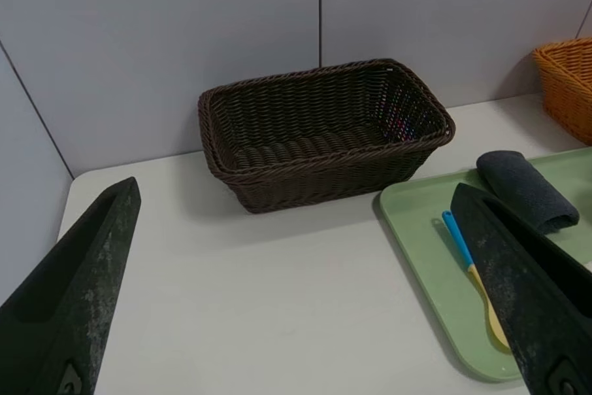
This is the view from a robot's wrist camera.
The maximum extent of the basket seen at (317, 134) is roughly 30 centimeters.
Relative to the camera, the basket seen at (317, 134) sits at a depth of 65 centimeters.
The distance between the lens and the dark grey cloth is 50 centimeters.
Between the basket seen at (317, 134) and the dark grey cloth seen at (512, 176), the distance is 27 centimeters.
